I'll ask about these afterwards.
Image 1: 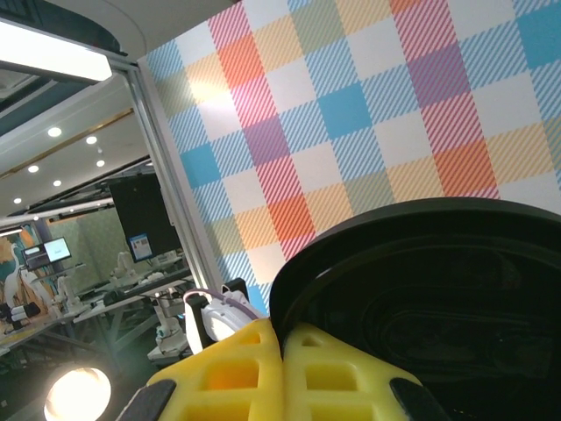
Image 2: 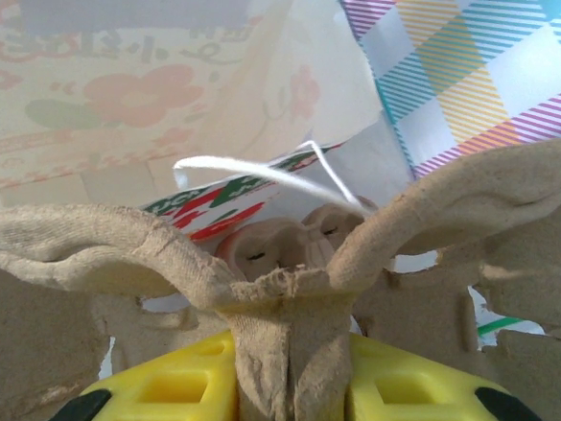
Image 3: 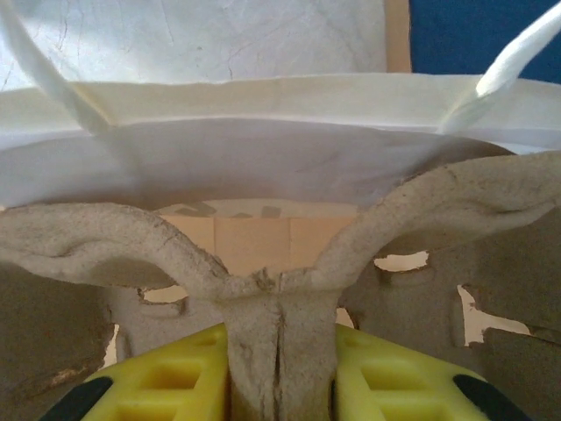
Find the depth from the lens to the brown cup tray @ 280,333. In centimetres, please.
6.4 centimeters
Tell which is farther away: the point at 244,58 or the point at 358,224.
the point at 244,58
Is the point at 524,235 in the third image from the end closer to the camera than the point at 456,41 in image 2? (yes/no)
yes
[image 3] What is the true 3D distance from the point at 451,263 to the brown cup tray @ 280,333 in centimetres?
8.2 centimeters
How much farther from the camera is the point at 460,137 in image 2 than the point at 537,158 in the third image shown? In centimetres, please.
51.5 centimeters
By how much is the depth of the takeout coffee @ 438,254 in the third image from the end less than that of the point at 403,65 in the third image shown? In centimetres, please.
20.1 centimeters
